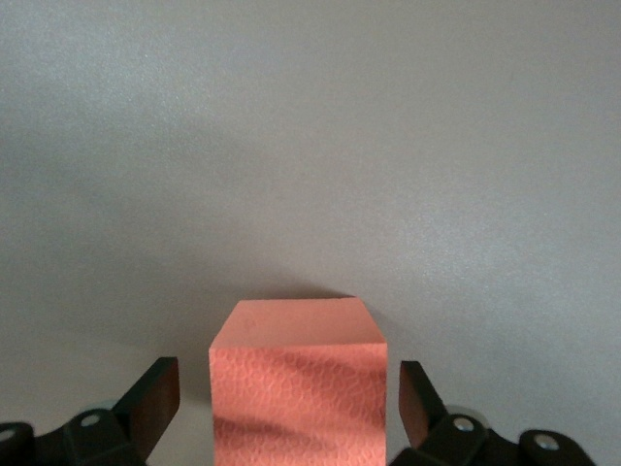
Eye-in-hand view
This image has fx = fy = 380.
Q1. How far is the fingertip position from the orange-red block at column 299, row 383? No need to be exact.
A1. 4 cm.

